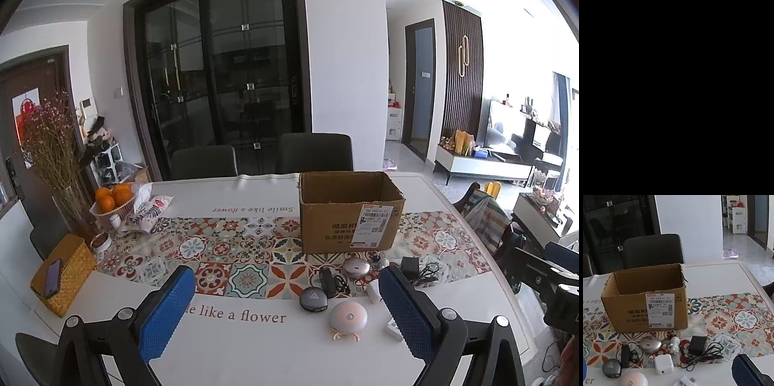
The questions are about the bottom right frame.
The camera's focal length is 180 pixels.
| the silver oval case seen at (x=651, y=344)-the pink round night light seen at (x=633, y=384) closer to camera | The pink round night light. |
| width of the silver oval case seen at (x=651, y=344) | 2.2 inches. |
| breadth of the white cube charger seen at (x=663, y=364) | 1.8 inches. |
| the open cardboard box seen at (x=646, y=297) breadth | 9.2 inches. |
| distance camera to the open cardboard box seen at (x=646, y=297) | 18.3 inches. |
